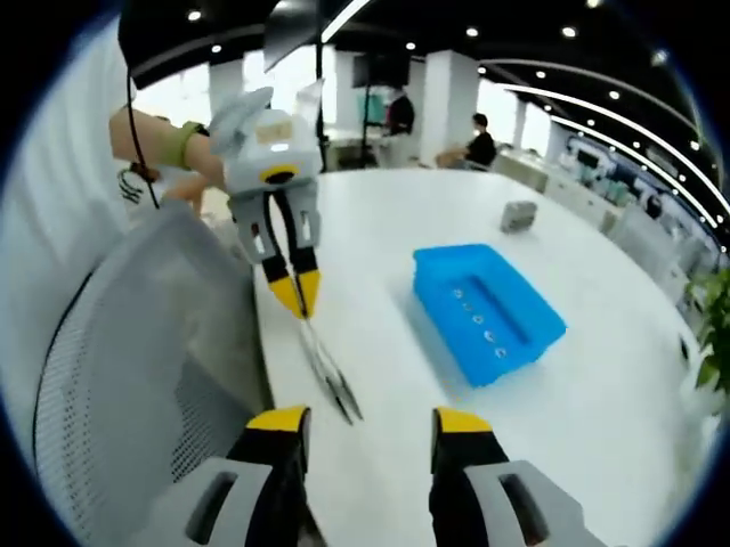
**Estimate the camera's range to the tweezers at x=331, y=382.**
About 20.8 cm.

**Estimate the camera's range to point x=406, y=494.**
About 13.3 cm.

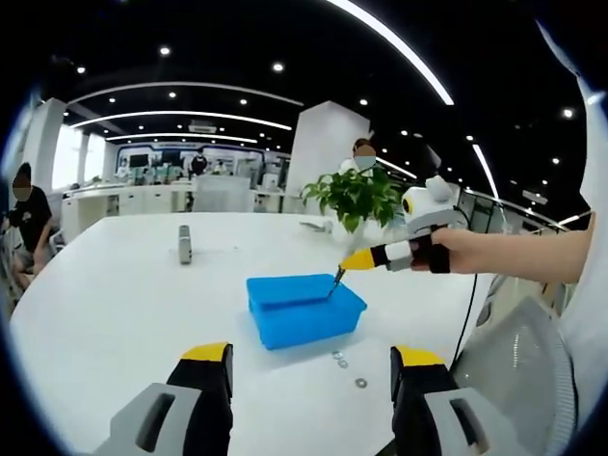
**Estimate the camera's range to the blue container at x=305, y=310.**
About 33.9 cm.

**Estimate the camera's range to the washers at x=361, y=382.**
About 19.6 cm.

